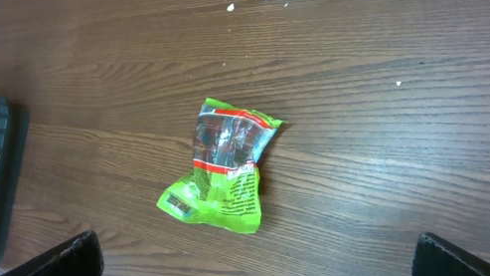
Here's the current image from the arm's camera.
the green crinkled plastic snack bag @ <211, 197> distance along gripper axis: 260 mm
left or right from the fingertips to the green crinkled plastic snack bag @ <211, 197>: Left
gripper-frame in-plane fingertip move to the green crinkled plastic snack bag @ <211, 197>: Left 57 mm, then down 172 mm
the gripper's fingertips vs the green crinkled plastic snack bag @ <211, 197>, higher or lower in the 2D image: Lower
